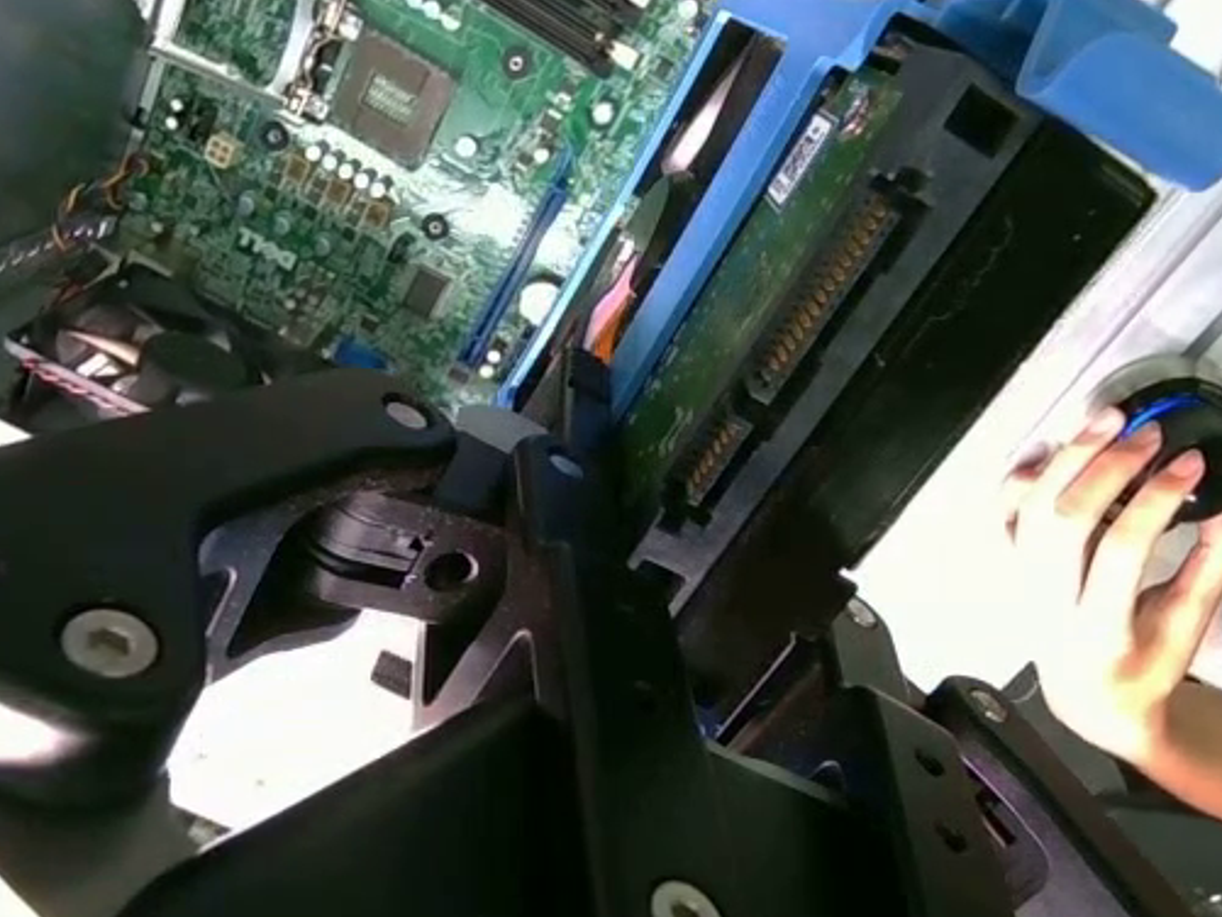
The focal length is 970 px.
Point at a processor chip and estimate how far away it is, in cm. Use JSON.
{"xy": [391, 98], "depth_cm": 38.8}
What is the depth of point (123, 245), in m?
0.423
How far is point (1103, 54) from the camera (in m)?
0.087
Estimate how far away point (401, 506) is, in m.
0.108
